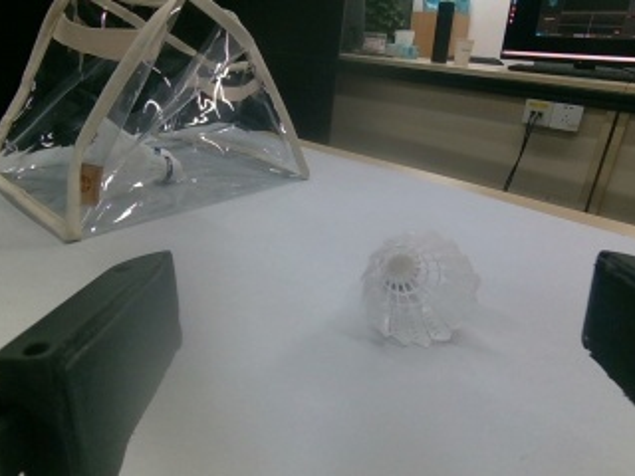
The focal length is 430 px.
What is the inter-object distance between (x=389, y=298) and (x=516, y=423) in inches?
3.36

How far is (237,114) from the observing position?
429mm

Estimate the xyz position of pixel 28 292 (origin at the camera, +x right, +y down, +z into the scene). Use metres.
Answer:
(-0.171, 0.032, 0.265)

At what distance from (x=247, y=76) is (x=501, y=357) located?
33.1 cm

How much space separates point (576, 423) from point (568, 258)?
0.601 feet

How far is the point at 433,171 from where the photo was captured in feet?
4.848

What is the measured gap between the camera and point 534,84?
119.7 cm

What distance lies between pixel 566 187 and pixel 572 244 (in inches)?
40.11

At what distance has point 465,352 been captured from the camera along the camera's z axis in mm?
229

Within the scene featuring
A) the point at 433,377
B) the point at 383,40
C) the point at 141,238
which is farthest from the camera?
the point at 383,40

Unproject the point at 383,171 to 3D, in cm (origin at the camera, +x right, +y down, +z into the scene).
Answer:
(8.2, -8.1, 52.3)

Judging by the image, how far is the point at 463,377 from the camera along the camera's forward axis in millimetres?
212

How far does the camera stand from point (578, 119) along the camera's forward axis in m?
1.145

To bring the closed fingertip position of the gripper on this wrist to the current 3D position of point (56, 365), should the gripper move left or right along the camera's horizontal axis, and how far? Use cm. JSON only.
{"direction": "left", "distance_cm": 4.6}

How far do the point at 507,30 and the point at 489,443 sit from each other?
161.4 cm

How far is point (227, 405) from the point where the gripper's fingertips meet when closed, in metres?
0.119

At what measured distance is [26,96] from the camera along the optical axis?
0.394 m

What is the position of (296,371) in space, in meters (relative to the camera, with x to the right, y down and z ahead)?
(-0.010, 0.066, 0.213)

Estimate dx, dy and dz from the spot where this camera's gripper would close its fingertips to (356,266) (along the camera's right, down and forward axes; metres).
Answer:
(0.013, 0.014, 0.199)

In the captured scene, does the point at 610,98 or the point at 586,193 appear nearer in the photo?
the point at 610,98

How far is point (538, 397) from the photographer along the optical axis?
200mm

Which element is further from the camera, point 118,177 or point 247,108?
point 247,108

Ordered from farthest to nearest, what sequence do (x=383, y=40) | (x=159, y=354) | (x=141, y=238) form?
(x=383, y=40) → (x=141, y=238) → (x=159, y=354)

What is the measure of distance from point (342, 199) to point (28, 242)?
26.3 centimetres

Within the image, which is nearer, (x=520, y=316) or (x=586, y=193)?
(x=520, y=316)

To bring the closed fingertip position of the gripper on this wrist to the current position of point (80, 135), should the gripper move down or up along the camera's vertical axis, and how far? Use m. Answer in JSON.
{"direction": "up", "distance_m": 0.074}

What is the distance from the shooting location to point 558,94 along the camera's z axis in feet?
3.831
